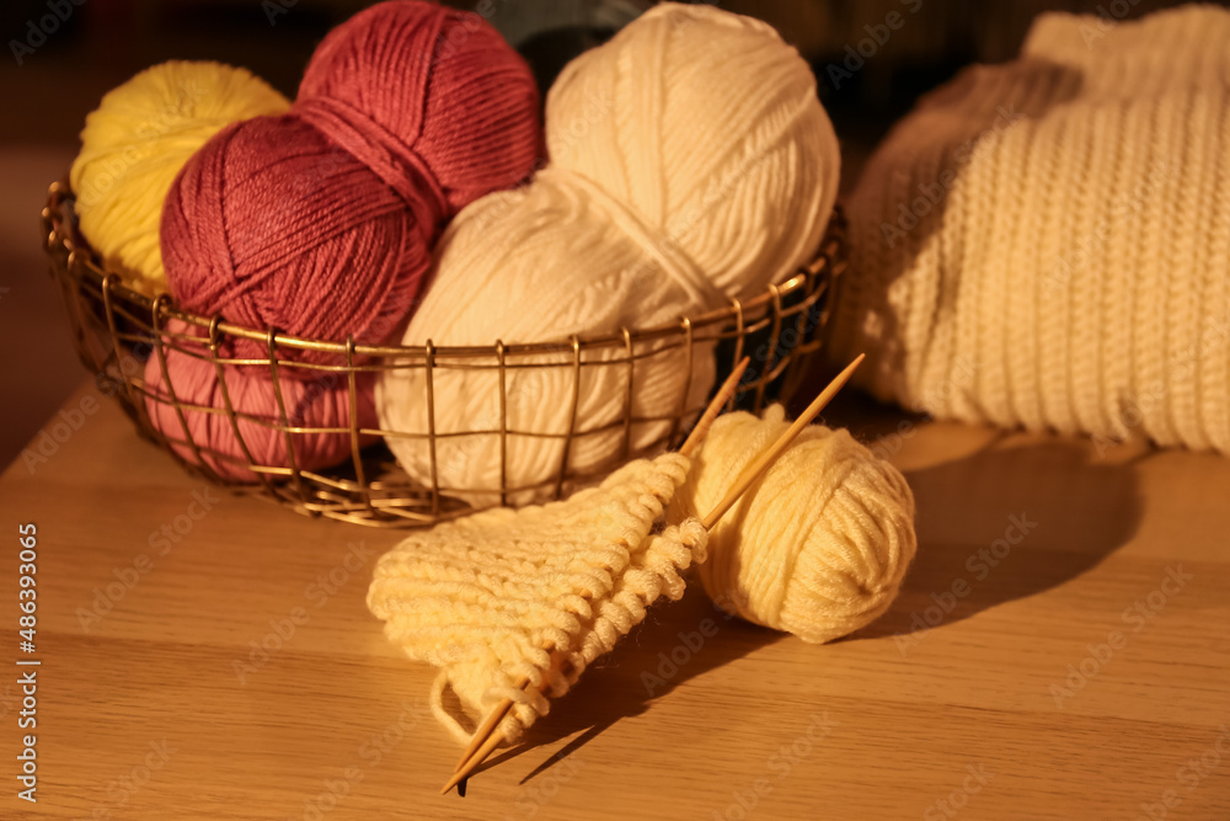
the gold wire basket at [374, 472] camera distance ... 67.6 cm.
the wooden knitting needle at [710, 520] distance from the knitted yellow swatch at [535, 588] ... 6.1 cm.
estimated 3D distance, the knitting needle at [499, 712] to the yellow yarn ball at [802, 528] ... 11.5 cm.
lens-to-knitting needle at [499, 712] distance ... 51.6 cm.
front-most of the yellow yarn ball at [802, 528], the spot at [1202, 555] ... The yellow yarn ball at [802, 528].
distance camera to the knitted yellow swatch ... 54.3 cm.
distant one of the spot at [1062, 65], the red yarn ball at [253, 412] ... The spot at [1062, 65].
